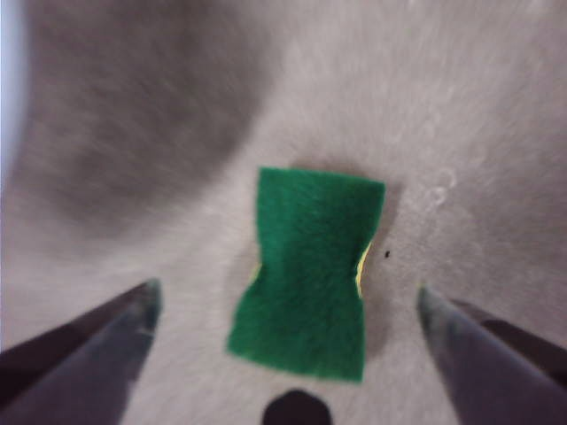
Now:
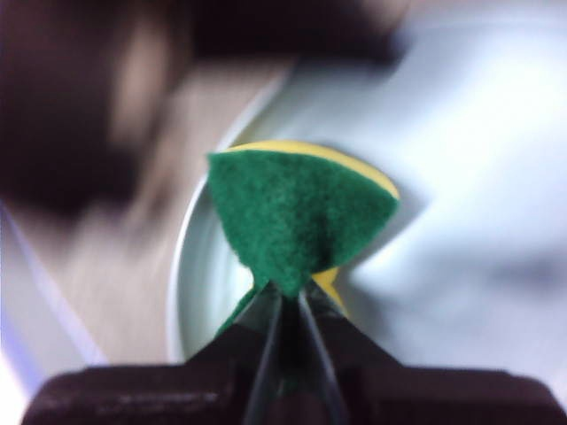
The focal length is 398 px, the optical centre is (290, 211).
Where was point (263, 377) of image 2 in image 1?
on the gripper
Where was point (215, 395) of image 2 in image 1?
on the gripper
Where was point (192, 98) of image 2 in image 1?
out of view
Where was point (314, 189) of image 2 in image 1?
moved
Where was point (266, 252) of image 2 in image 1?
moved
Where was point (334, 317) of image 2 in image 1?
on the gripper
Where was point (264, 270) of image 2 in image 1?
moved
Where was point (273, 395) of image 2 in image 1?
on the gripper
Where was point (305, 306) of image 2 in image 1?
on the gripper
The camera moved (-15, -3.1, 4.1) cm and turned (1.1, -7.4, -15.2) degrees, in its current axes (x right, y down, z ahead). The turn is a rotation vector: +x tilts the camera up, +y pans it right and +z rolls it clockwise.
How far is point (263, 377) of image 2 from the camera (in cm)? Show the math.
Same point in image 1: it moves with the camera, so can't triangulate
Estimated depth: about 8.4 cm
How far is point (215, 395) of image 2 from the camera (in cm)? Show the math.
Same point in image 1: it moves with the camera, so can't triangulate
Estimated depth: about 5.3 cm
